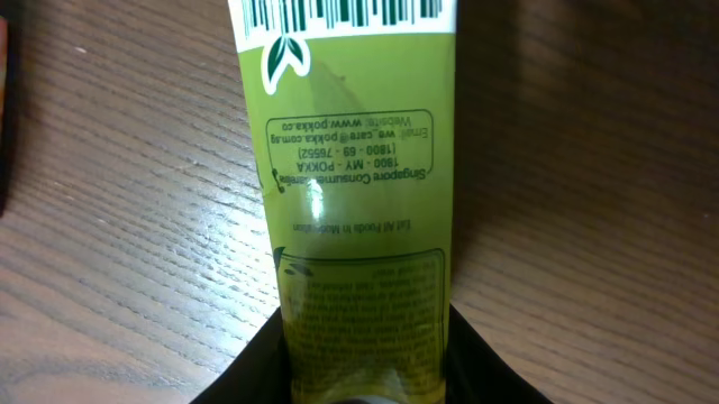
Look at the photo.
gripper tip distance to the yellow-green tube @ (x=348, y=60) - 3 inches
